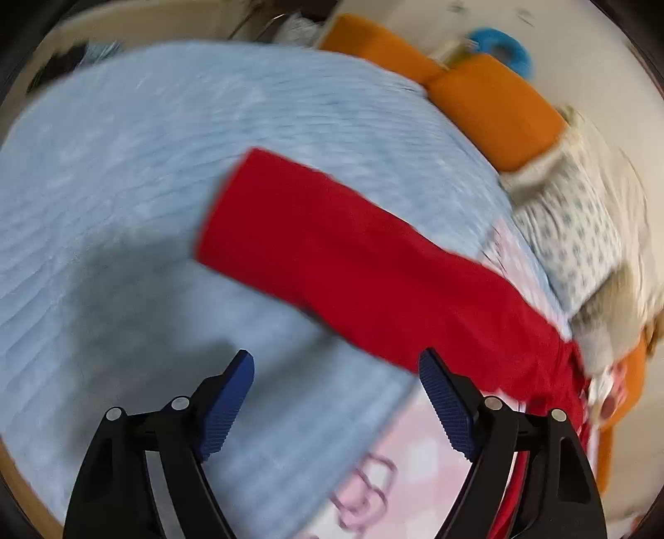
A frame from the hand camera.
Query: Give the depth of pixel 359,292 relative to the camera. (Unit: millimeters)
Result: 167 millimeters from the camera.
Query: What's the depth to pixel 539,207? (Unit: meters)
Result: I'd say 0.515 meters.
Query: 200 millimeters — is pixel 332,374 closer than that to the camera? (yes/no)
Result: yes
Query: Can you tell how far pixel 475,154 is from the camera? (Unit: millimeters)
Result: It's about 598 millimeters away.
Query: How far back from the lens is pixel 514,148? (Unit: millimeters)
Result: Maybe 564 millimeters.
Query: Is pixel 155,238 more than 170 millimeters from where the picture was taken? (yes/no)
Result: no
